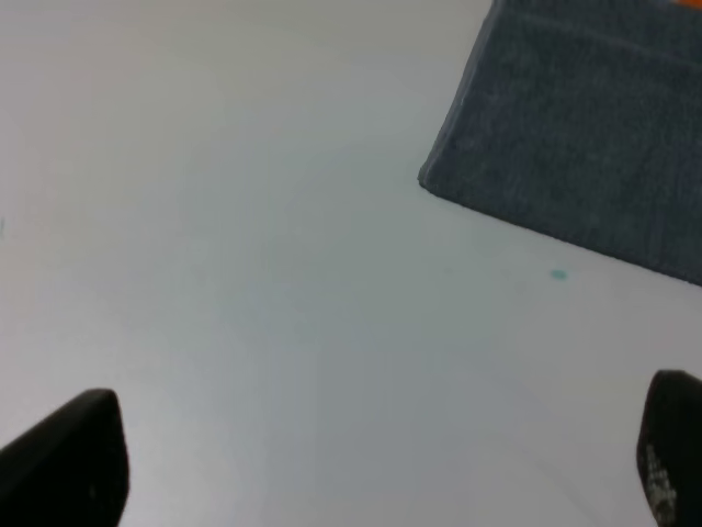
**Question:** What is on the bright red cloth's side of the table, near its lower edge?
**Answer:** The cloth is dark grey rather than bright red, and a small teal mark is on the pale surface near its lower edge.

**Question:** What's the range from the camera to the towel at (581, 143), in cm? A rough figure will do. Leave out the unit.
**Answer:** 37

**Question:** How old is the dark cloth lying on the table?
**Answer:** The photo can't show how old the cloth is, so I can't tell.

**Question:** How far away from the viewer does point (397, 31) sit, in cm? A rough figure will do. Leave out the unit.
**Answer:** 41

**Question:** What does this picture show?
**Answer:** It shows a pale, smooth surface with a dark grey cloth at the upper right, a bit of something orange in the top right corner, a small teal mark, and black gripper fingers at the lower left and right edges.

